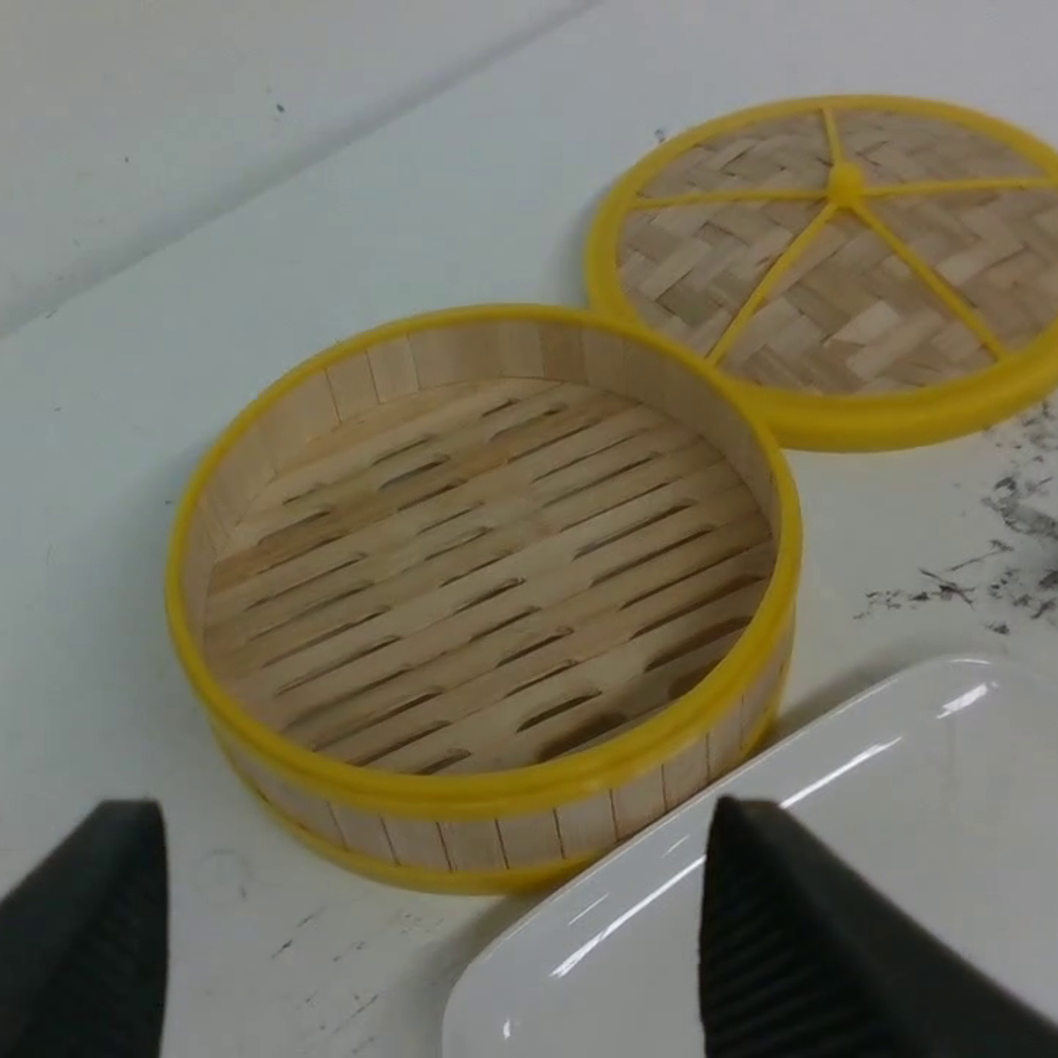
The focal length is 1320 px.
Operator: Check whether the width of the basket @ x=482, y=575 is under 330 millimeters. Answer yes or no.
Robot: Yes.
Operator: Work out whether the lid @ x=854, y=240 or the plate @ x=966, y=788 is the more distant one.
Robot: lid
